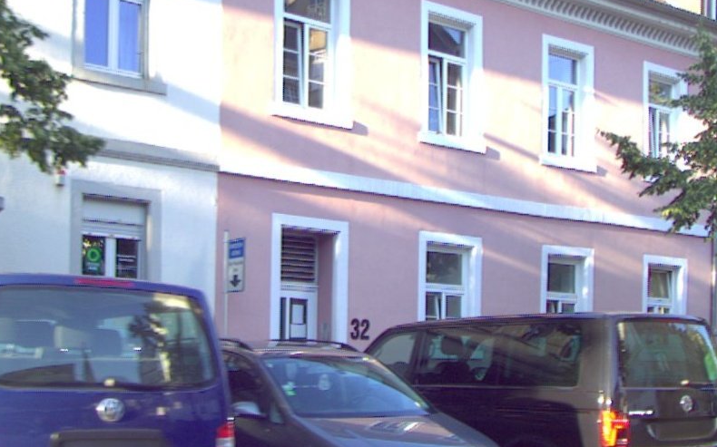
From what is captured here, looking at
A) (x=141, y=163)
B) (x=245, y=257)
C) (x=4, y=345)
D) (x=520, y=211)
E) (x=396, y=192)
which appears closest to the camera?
(x=4, y=345)

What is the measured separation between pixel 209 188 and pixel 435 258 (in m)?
5.33

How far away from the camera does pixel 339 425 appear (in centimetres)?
650

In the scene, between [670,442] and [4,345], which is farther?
[670,442]

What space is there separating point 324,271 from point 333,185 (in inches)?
53.4

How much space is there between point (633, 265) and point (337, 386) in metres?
12.1

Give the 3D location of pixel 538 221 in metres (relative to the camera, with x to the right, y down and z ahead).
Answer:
(3.33, 0.00, 17.59)

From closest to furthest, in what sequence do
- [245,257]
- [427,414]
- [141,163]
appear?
1. [427,414]
2. [141,163]
3. [245,257]

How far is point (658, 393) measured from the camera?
26.1ft

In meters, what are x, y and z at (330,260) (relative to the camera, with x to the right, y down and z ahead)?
(-0.47, 0.58, 14.67)

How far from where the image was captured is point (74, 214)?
12.1 m

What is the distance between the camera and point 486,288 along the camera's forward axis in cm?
1664

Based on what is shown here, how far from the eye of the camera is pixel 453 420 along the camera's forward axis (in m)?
6.75

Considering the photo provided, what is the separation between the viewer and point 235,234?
12.6 meters

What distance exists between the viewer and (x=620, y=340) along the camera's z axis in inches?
311

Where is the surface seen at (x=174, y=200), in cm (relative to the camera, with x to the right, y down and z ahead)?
(-270, -33, 1300)

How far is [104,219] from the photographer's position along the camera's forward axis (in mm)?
12512

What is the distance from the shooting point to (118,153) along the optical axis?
1248 cm

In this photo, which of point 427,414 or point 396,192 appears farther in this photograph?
point 396,192

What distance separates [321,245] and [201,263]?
244cm

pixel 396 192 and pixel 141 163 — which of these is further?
pixel 396 192

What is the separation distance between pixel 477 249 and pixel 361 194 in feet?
8.91

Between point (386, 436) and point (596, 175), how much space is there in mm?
13340
